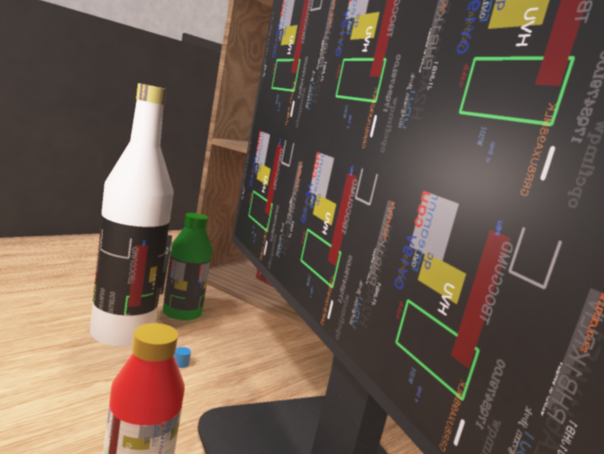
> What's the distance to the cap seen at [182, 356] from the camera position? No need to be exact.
Roughly 537 mm.
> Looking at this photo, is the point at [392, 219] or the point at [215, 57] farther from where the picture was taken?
The point at [215, 57].
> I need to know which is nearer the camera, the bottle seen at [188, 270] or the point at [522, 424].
The point at [522, 424].
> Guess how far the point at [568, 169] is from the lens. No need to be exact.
Roughly 221 mm.
